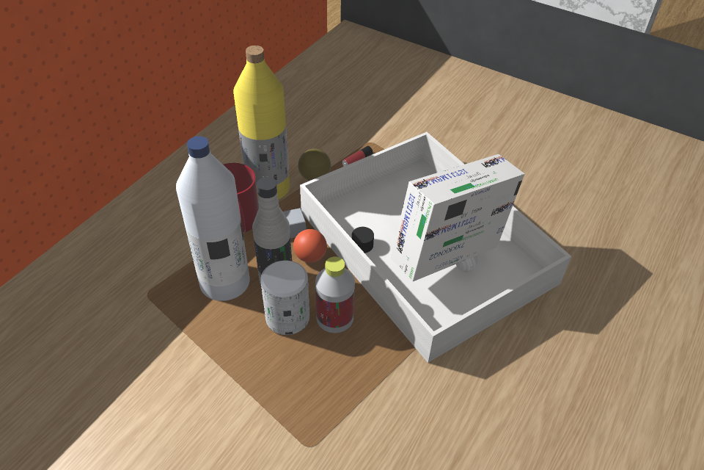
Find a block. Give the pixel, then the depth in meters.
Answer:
(295, 221), 1.198 meters

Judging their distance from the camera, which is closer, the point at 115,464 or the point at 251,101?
the point at 115,464

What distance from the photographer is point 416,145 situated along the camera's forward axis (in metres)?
1.33

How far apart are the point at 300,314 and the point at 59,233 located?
575 mm

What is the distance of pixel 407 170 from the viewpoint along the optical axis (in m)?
1.35

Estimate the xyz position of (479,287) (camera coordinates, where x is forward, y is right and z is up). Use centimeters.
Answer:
(114.5, 22.6, -9.3)

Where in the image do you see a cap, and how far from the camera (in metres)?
(364, 238), 1.181 metres

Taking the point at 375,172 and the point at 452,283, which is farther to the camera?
the point at 375,172

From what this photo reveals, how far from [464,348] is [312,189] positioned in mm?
411

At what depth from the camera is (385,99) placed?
152.9 cm

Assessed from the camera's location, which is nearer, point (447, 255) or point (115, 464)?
point (115, 464)

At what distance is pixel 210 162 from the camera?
3.066ft

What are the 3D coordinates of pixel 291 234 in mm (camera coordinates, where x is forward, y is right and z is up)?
(1212, -113, 1)

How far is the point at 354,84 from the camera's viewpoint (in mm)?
1570

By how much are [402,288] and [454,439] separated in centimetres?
28.5

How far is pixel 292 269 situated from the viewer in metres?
1.03

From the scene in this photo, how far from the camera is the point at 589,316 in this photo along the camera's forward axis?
1112 mm

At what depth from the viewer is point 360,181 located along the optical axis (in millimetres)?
1295

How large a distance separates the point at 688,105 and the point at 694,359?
627 millimetres
